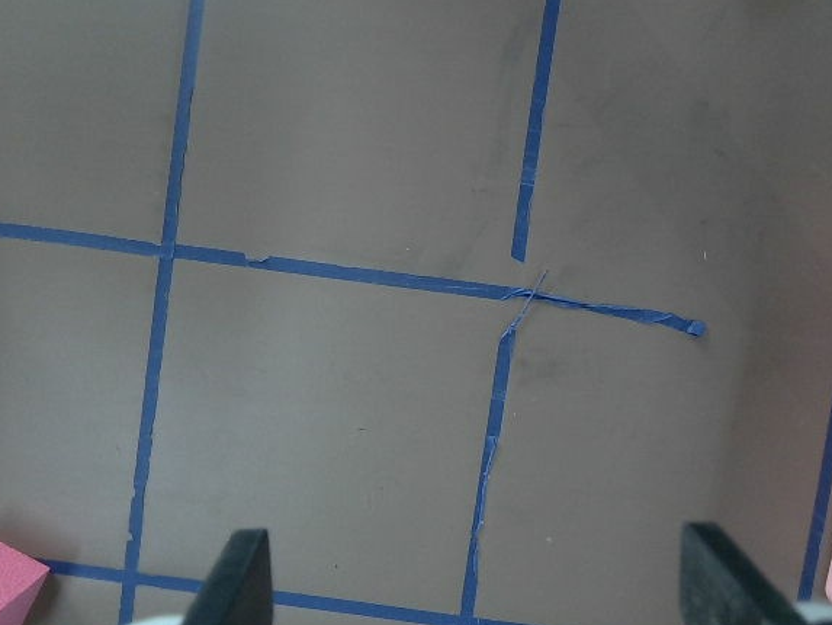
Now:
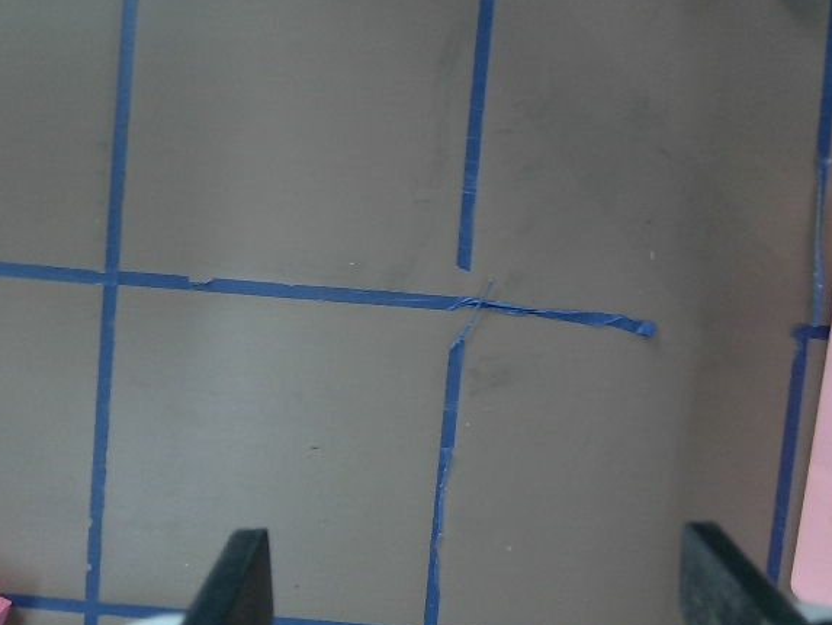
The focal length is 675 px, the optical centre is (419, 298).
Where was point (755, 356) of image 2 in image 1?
[802, 360]
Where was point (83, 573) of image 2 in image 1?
[124, 542]
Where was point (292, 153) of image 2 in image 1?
[354, 136]
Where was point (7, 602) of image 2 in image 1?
[46, 568]
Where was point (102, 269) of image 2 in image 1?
[159, 242]
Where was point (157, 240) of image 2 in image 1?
[216, 216]
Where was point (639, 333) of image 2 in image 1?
[689, 332]
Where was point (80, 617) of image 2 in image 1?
[118, 586]
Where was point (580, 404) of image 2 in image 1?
[626, 399]
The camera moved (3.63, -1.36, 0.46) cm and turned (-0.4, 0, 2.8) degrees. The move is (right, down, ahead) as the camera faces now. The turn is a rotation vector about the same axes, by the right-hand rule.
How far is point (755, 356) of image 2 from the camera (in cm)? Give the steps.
In image 1: (802, 360)
Lens distortion: small
Without the rotation = (802, 360) rotated by (0.4, 0, -2.8) degrees = (804, 336)
Disparity in x = 804 - 755 = 49 px
Pixels from centre = 804 - 419 = 385 px
Depth = (focal length * move right - pixels from centre * move ahead) / disparity = (675 * 3.63 - 385 * 0.46) / 49 = (2450.25 - 177.1) / 49 = 2273.15 / 49 = 46.4 cm
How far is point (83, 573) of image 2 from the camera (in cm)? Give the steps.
In image 1: (124, 542)
Lens distortion: small
Without the rotation = (124, 542) rotated by (0.4, 0, -2.8) degrees = (137, 551)
Disparity in x = 137 - 83 = 54 px
Pixels from centre = 137 - 419 = -282 px
Depth = (focal length * move right - pixels from centre * move ahead) / disparity = (675 * 3.63 - (-282) * 0.46) / 54 = (2450.25 - (-129.72)) / 54 = 2579.97 / 54 = 47.8 cm
